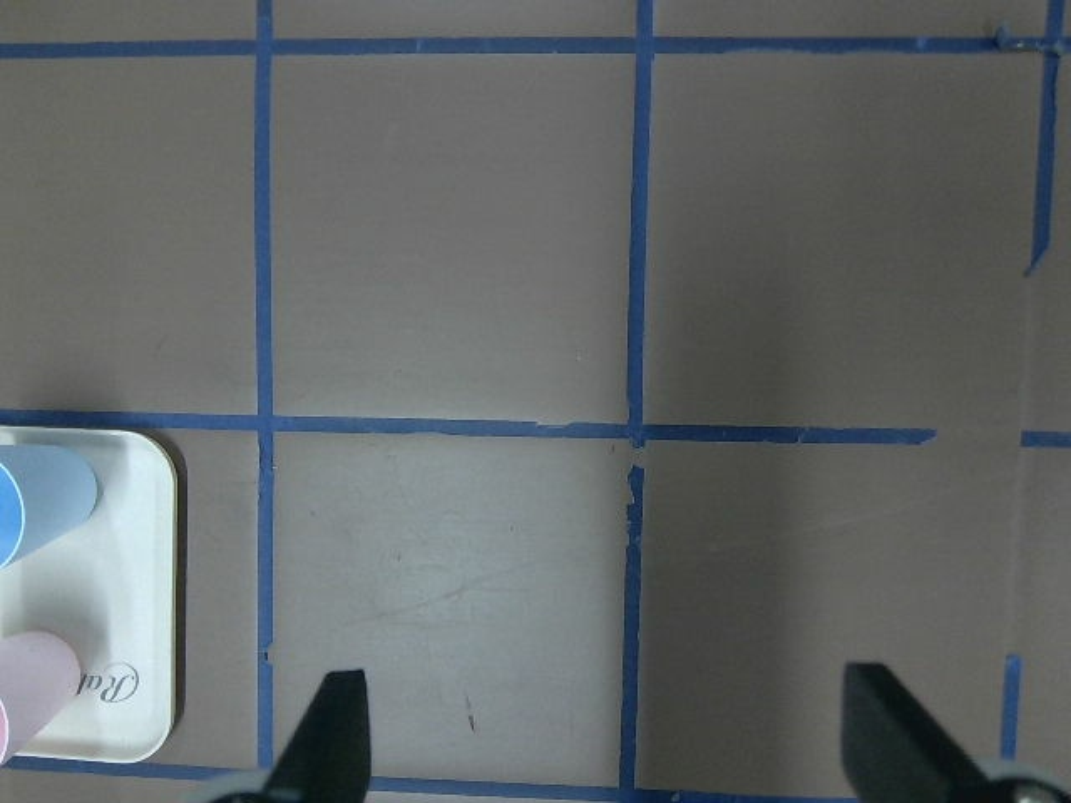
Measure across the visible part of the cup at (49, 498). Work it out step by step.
Actual size ~ 6.1 cm
Endpoints: (49, 445), (49, 541)
Size in pixels = 541 - 445 = 96 px
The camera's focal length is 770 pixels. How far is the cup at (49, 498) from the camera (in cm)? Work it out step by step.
Depth = focal length * actual size / size in pixels = 770 * 6.1 / 96 = 48.9 cm
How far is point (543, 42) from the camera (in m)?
0.48
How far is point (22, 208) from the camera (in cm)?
50.3
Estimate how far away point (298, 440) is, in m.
0.50
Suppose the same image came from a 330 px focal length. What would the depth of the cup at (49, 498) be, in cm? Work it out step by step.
Depth = focal length * actual size / size in pixels = 330 * 6.1 / 96 = 21.0 cm
